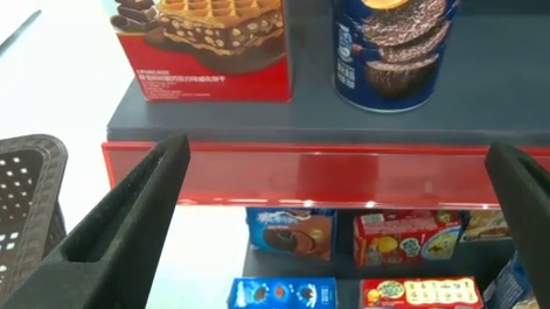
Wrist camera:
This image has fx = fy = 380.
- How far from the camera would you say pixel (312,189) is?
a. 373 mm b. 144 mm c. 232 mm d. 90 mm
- c
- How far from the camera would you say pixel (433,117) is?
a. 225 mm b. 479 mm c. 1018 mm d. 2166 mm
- a
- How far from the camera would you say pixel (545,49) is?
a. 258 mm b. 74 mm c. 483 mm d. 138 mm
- a
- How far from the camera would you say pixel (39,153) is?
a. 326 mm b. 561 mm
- a
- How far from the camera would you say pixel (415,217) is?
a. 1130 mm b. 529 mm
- b
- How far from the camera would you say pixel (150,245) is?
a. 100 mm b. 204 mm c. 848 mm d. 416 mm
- a
